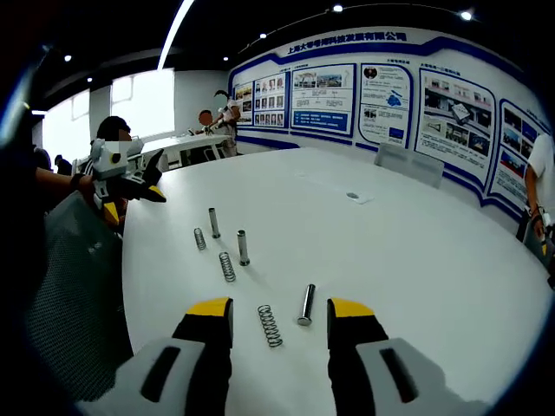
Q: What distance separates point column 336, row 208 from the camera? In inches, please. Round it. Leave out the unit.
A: 17
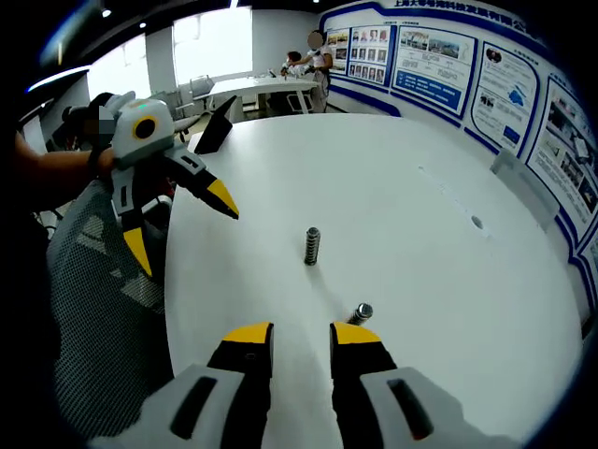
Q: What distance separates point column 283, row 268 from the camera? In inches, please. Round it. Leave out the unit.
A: 10
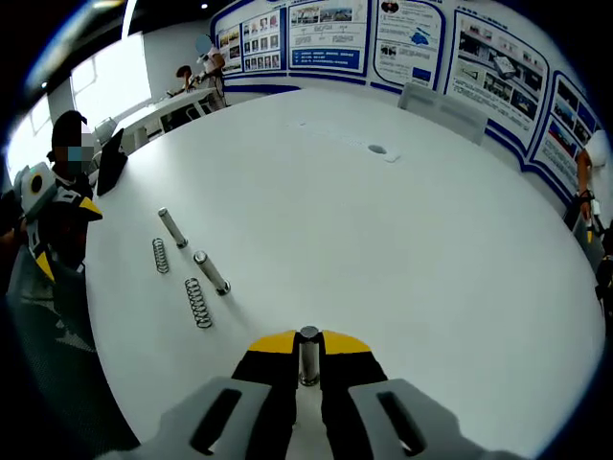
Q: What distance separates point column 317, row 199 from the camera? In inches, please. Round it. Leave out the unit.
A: 11
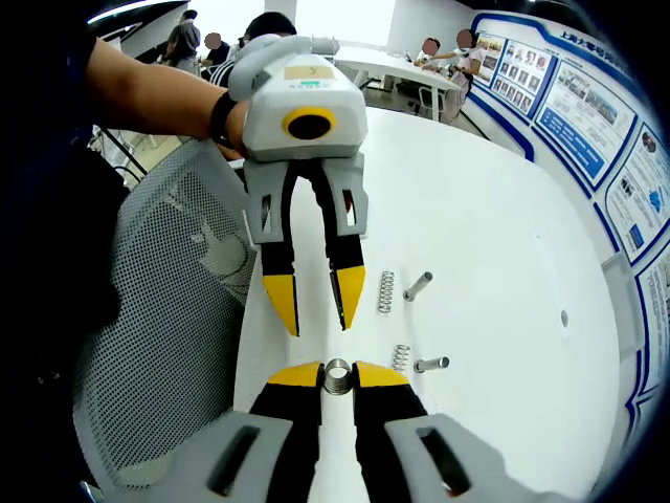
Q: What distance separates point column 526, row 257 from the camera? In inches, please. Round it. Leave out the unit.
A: 13
